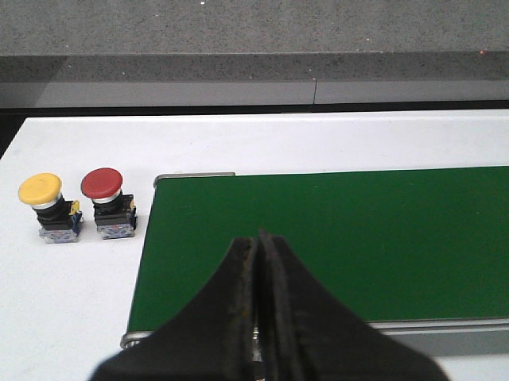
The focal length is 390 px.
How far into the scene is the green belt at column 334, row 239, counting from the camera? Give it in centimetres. Approx. 33.2 cm
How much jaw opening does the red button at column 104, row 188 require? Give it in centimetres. Approx. 3.9 cm
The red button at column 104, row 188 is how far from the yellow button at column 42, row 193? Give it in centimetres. Approx. 5.7 cm
